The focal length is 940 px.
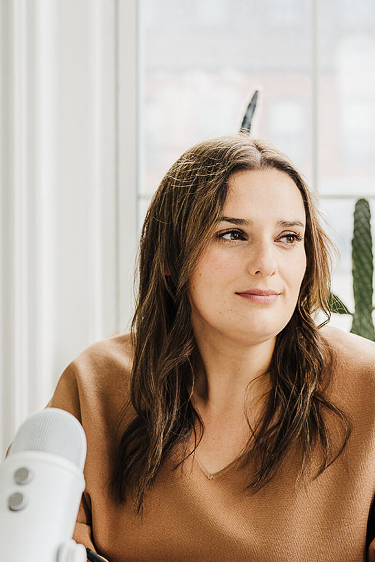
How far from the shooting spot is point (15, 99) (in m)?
2.15

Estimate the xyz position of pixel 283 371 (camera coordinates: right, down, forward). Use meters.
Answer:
(0.15, 0.14, 1.48)

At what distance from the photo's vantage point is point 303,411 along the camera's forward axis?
1.40 metres

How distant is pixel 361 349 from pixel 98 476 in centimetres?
47

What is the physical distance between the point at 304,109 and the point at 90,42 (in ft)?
1.81

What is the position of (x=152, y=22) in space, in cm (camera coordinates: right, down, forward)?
(-9, -65, 243)

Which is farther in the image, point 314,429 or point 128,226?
point 128,226

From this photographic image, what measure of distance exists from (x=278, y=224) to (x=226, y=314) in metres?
0.16

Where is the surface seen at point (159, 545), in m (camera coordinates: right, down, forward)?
(-0.04, 0.39, 1.36)

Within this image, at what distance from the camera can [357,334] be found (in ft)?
6.65

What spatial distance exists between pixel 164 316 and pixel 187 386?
0.45 feet

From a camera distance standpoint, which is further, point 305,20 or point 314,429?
point 305,20

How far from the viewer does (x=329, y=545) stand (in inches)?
52.1

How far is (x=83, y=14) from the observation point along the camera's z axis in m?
2.25

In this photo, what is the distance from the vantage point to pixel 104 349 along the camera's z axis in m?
1.61

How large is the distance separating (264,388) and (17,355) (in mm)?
816

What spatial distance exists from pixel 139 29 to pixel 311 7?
0.43 m

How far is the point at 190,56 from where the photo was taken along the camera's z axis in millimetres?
2426

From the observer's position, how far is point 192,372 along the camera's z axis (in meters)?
1.52

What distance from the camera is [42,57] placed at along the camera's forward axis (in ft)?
7.12

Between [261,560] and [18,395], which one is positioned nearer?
[261,560]
